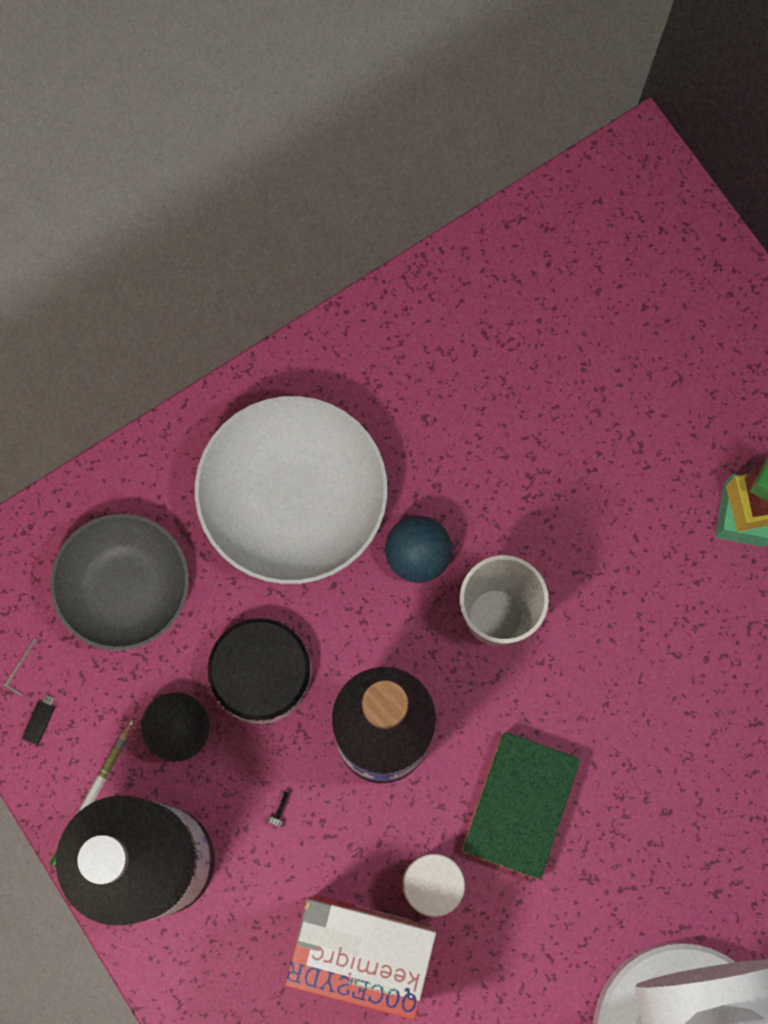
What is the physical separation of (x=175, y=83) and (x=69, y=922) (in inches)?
44.44

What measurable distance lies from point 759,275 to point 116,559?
0.618 metres

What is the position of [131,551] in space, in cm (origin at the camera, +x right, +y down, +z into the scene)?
(-21.5, 3.4, 141.9)

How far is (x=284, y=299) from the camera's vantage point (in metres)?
2.230

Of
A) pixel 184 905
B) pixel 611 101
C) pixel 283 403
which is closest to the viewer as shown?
pixel 184 905

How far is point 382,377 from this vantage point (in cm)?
145.7

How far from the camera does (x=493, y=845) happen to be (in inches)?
53.06

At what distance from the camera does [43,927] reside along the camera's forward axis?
205.9 cm

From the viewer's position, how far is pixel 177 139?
89.65 inches

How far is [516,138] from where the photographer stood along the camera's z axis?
2.281 m

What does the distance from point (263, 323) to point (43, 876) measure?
2.521 feet

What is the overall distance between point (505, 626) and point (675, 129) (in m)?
0.482

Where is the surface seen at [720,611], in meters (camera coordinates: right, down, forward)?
(0.287, 0.085, 1.416)

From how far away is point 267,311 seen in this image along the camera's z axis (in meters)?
2.227

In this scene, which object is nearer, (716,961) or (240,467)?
(716,961)

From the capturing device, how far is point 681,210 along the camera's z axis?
58.72 inches

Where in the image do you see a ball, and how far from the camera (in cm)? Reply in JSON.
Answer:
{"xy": [418, 549], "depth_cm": 136.8}

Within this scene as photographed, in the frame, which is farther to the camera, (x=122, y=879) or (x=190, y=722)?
(x=190, y=722)

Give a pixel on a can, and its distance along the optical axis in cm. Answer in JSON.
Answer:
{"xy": [259, 670], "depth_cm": 136.8}
